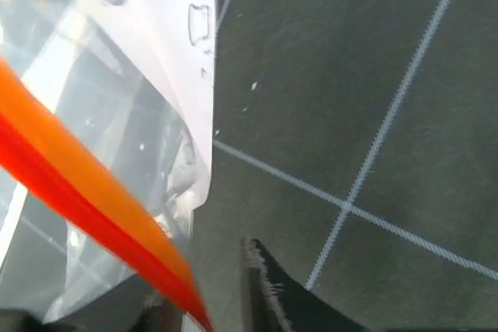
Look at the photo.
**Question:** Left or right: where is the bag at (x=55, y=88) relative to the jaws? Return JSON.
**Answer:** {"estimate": "left"}

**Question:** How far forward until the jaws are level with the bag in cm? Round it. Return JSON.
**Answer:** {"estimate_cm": 16}

